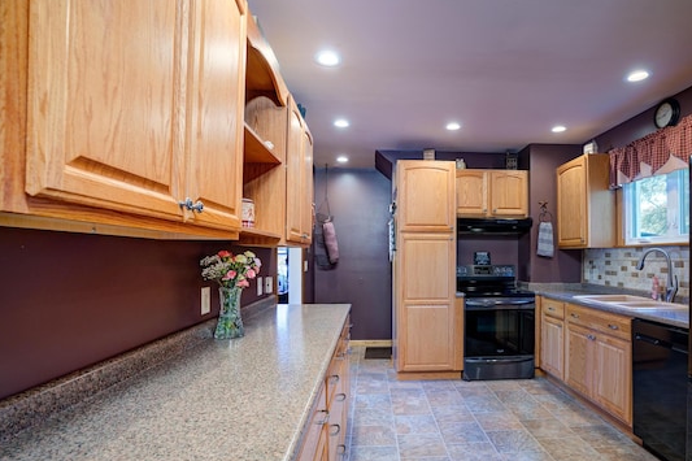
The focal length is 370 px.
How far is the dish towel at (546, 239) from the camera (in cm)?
399.4
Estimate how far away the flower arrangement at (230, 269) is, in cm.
161.8
